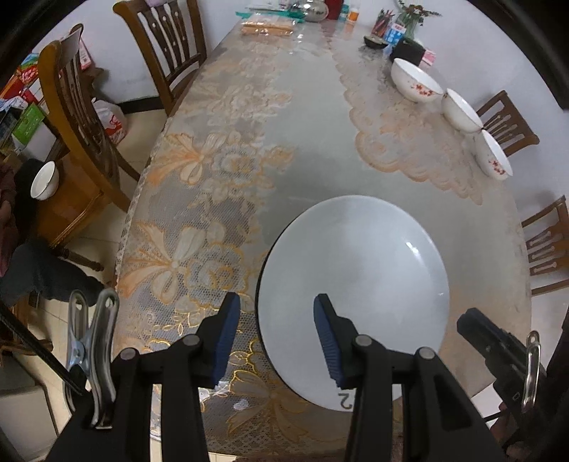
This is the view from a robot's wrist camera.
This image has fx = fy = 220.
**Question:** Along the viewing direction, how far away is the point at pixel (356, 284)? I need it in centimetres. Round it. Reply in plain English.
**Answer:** It's about 18 cm away.

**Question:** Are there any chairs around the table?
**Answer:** Yes, there are.

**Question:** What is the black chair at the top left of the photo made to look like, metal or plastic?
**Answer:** Neither; the chair is brown wood.

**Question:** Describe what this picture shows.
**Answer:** Black gripper fingers reach over a dining table with a patterned cover, where a large round white object lies near white bowls, with wooden chairs around the table.

